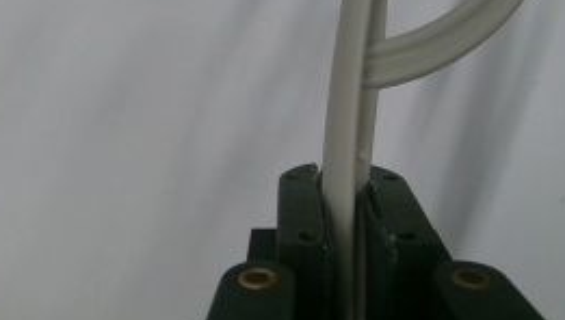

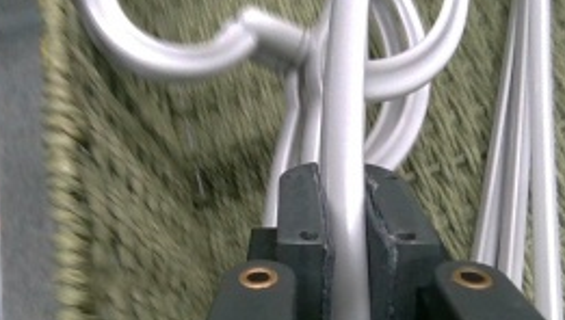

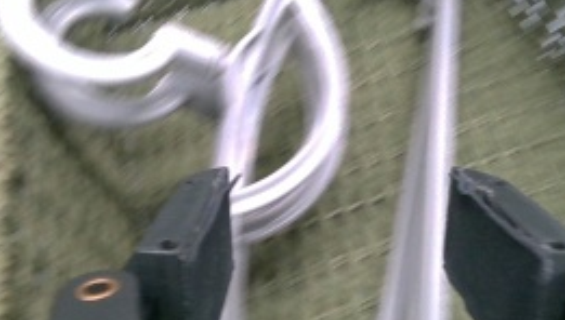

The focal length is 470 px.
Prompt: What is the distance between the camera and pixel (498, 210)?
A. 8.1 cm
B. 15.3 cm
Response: A

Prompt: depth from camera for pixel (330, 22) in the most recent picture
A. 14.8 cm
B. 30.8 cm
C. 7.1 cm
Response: B

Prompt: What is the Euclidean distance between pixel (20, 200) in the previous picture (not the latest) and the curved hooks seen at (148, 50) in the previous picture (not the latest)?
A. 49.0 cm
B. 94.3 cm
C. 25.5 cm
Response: B

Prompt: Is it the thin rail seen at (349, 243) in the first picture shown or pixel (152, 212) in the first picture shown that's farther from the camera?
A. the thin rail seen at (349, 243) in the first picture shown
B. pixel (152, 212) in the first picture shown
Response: B

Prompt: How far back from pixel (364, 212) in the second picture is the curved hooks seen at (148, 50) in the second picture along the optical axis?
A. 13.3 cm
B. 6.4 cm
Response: B

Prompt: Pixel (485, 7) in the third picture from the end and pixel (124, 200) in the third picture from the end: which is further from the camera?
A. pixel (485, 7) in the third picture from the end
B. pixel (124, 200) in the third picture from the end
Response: B

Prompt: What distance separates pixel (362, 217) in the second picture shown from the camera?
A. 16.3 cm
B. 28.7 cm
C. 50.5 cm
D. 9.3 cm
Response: D

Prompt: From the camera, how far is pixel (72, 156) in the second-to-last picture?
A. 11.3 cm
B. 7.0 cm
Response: A

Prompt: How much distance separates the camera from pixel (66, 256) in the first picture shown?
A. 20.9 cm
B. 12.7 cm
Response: A

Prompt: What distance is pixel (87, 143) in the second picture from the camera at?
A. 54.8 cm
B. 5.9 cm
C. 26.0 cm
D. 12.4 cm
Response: D

